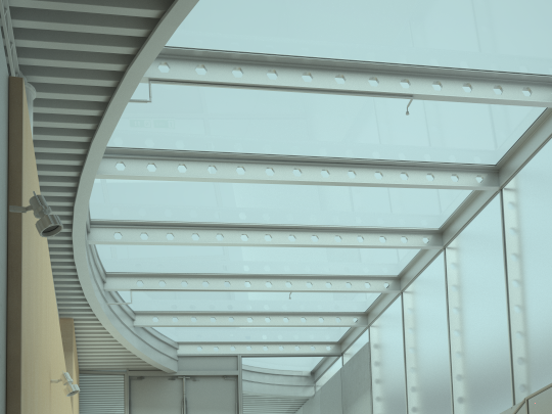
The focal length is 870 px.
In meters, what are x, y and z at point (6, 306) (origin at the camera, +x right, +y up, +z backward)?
(-1.37, -0.50, -4.64)

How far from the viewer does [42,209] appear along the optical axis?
172 inches

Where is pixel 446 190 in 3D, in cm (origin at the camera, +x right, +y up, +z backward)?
(200, 20, -1082)

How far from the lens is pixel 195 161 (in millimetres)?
9684

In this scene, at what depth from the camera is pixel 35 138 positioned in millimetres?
8147

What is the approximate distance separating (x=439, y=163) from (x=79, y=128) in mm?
4018

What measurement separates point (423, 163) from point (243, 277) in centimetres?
379

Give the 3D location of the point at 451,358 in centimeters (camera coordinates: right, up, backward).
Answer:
(224, -182, -1114)

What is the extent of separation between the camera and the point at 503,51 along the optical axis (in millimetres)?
8357

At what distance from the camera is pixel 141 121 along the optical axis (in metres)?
9.00

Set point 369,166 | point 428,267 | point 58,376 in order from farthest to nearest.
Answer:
point 428,267
point 369,166
point 58,376

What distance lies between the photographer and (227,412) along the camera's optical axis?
15517 millimetres

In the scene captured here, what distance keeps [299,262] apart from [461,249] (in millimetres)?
2423

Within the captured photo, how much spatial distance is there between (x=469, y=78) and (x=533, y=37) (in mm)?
681

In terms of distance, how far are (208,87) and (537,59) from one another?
9.62 feet

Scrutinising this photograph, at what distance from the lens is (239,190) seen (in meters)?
10.5

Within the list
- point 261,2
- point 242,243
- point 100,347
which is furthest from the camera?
point 100,347

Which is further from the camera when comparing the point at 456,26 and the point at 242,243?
the point at 242,243

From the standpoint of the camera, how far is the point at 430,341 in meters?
11.9

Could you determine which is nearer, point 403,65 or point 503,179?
point 403,65

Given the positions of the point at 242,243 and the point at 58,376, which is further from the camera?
the point at 242,243

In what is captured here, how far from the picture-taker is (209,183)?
33.7 ft

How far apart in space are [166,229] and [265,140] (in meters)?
2.27
